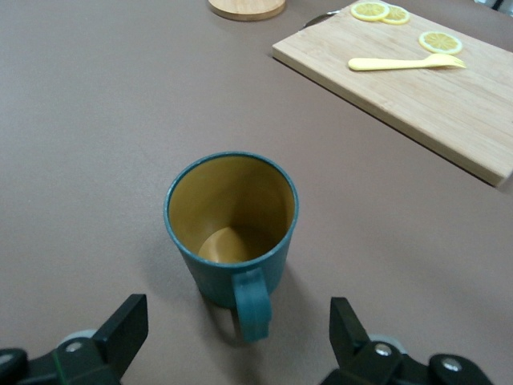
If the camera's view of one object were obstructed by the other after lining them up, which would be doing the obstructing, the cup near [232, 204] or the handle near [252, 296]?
The handle.
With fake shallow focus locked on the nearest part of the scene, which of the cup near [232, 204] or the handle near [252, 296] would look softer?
The cup.
